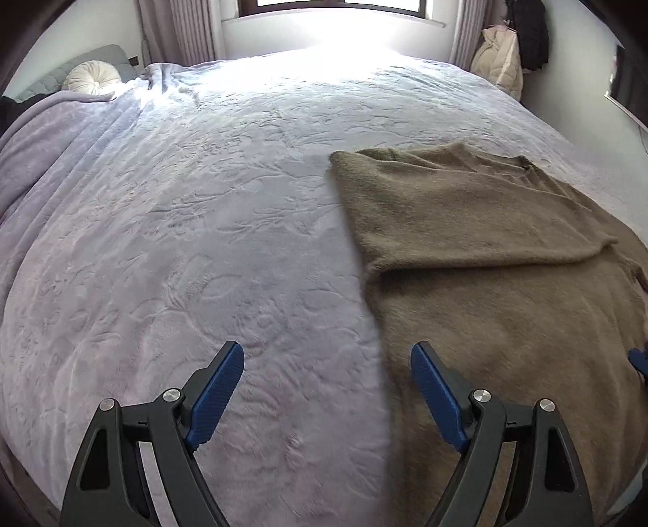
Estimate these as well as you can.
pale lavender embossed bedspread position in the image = (182, 243)
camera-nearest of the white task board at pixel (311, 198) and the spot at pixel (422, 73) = Not in the image.
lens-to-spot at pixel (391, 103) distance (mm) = 371
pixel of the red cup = Red cup not found.
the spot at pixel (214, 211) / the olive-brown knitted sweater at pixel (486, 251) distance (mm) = 246
